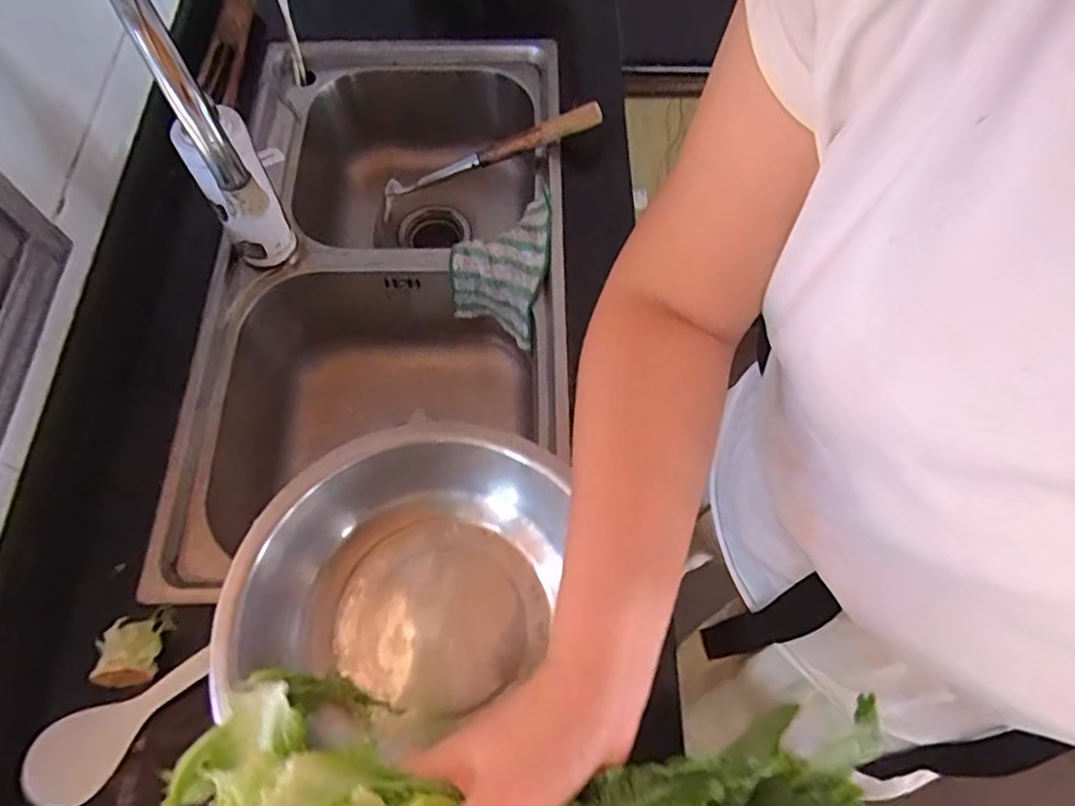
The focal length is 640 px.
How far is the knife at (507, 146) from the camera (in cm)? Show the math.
Edge pixels: (384, 193), (601, 112)
True size across the view ~ 29.9 cm
Size in the image = sqrt((601 - 384)**2 + (193 - 112)**2) = 232 px
Distance = focal length * true size / size in the image = 640 * 29.9 / 232 = 82.5 cm
